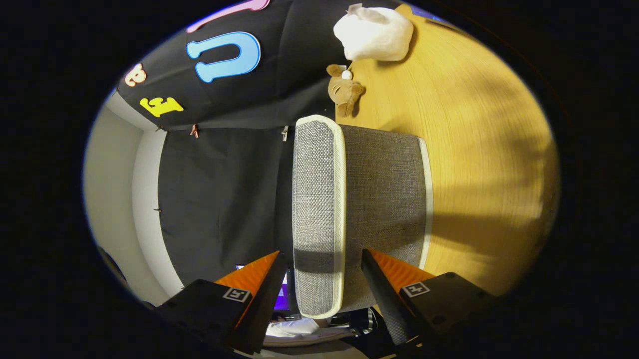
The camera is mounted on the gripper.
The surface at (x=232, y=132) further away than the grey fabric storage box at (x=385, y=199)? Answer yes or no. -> yes
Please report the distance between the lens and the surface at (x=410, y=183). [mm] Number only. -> 183
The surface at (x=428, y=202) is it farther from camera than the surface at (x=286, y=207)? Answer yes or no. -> no
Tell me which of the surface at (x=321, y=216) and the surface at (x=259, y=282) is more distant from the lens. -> surface at (x=321, y=216)
